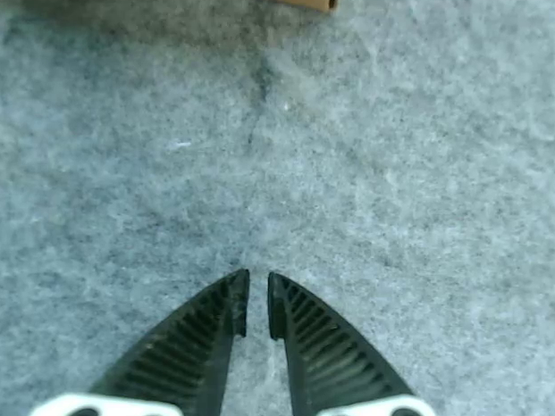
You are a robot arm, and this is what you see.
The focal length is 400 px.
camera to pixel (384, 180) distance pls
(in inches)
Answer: ~5.5 in
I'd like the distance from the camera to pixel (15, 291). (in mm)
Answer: ~130 mm
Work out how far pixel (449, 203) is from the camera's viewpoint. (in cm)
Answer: ~14.1 cm
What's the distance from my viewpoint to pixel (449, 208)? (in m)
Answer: ~0.141 m
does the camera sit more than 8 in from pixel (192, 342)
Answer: Nope
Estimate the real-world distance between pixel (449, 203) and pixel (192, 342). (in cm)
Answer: ~9.8 cm
